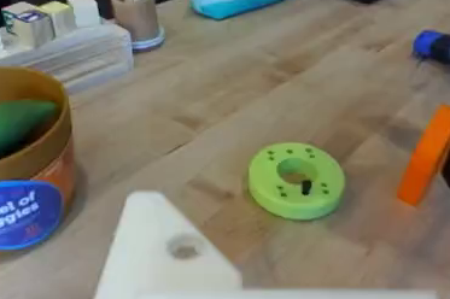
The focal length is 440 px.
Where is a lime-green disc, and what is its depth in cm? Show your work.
Pixel: (294, 171)
Endpoints: (249, 181), (344, 181)
Apparent size = 344 − 249 = 95 px
Physical size ≈ 8.7 cm
Distance from the camera = focal length × physical size / apparent size = 440 × 8.7 / 95 = 40.3 cm
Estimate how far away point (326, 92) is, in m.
0.56
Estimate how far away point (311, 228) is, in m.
0.38
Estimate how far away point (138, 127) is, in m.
0.48
